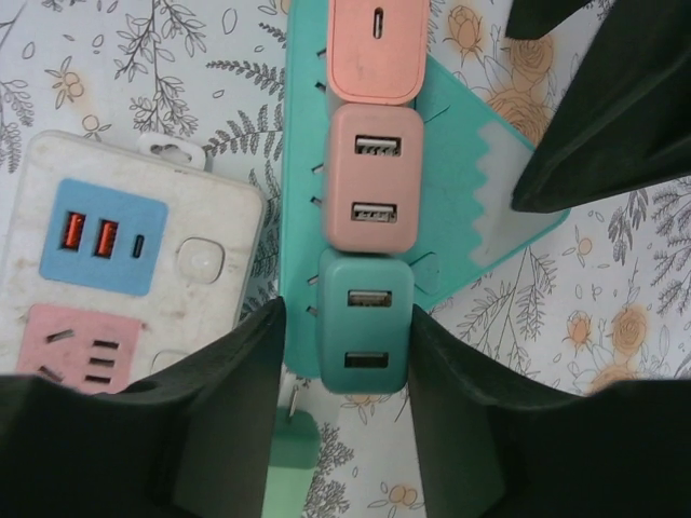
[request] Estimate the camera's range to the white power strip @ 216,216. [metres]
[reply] I'd say 0.151m.
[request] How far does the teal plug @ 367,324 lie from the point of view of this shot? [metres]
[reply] 0.122m, roughly.
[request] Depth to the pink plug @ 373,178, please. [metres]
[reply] 0.115m, roughly.
